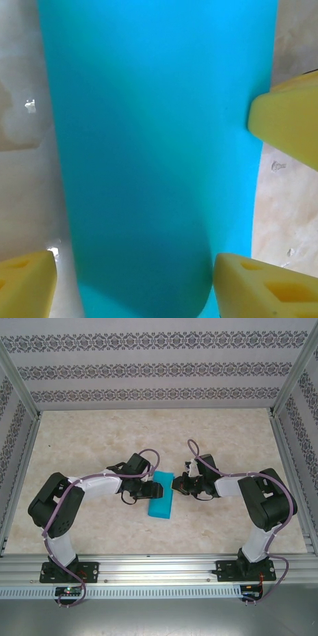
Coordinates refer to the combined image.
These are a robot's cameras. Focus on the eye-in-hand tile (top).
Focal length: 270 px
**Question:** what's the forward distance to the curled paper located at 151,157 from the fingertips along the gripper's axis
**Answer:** About 0.021m, forward only.

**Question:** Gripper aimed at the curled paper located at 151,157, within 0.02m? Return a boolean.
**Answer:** false

